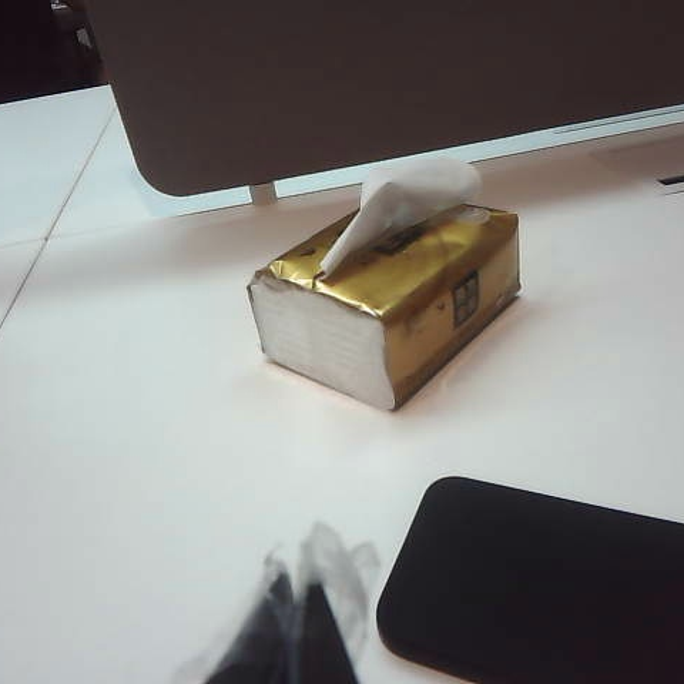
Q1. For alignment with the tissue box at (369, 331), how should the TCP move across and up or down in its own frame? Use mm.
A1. Right 13 mm / down 66 mm.

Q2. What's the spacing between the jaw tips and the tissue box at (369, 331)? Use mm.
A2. Approximately 221 mm.

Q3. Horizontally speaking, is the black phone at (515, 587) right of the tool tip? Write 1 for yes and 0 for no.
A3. 1

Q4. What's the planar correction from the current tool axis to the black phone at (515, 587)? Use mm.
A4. Right 64 mm / down 108 mm.

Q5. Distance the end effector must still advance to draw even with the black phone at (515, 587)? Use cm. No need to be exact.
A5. Approximately 10 cm.

